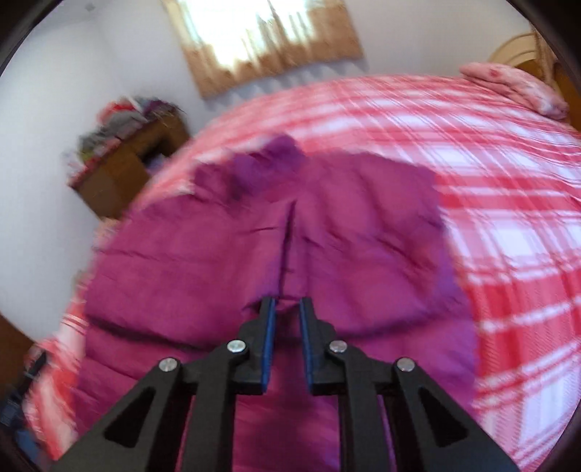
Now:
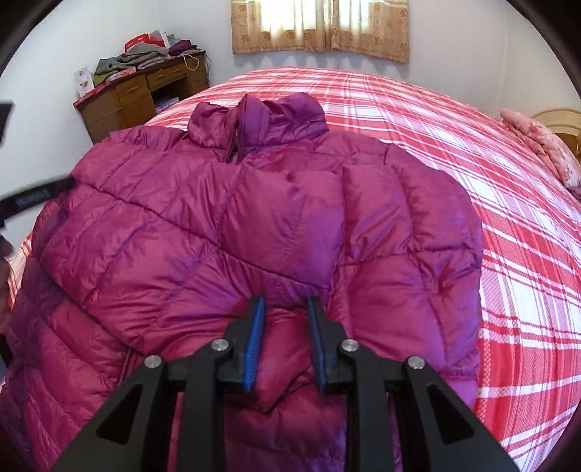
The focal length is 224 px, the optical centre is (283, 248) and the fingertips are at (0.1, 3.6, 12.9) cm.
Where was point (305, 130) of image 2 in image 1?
[285, 163]
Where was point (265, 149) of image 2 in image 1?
[257, 188]
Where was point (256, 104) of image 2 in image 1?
[243, 158]
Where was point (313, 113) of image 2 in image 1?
[289, 148]
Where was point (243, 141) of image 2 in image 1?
[240, 189]
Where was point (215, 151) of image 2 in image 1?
[222, 206]
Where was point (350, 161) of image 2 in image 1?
[325, 178]
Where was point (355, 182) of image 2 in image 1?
[330, 196]
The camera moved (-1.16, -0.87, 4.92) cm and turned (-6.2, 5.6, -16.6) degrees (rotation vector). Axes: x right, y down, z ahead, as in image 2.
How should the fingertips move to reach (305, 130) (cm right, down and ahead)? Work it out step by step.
Same point in image 1: (285, 163)
Lens distortion: too large to triangulate
Depth by eye ~ 22.4 cm
Right of the camera ~ 2.5 cm
Down from the camera ~ -13.2 cm
From the fingertips = (right, down, depth) - fingertips = (2.5, -13.2, 22.4) - (0.1, 3.6, 12.9) = (2.4, -16.8, 9.5) cm
If I closed now, would that point be between the fingertips? no
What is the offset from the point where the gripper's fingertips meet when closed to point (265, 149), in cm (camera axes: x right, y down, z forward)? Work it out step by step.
Same point in image 1: (257, 188)
Lens distortion: small
Corrected for the turn = (257, 188) rotated by (6.2, -5.6, 16.6) degrees = (256, 152)
Disparity in x = 256 - 265 = -9 px, too small to triangulate
Depth by eye ~ 21.4 cm
Right of the camera ~ -1.8 cm
Down from the camera ~ -10.2 cm
From the fingertips = (right, down, depth) - fingertips = (-1.8, -10.2, 21.4) - (0.1, 3.6, 12.9) = (-1.9, -13.8, 8.5) cm
If I closed now, would that point be between the fingertips? no
